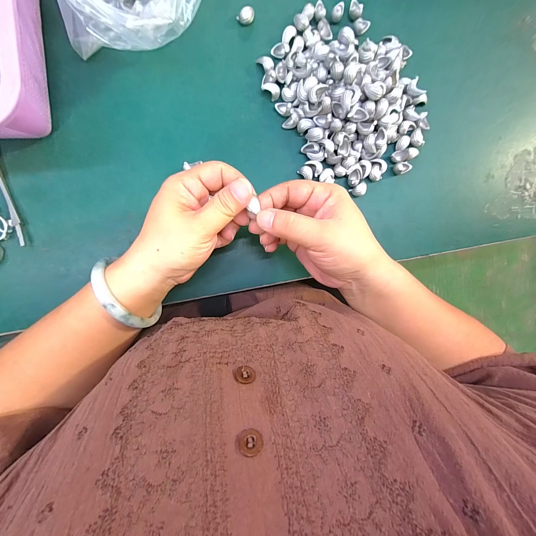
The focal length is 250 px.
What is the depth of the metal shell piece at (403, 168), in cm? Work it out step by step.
Edge pixels: (392, 170), (412, 166)
Physical size: about 2.3 cm
Apparent size = sqrt((412 - 392)^2 + (170 - 166)^2) = 20 px
Depth = focal length * physical size / apparent size = 250 * 2.3 / 20 = 28.8 cm
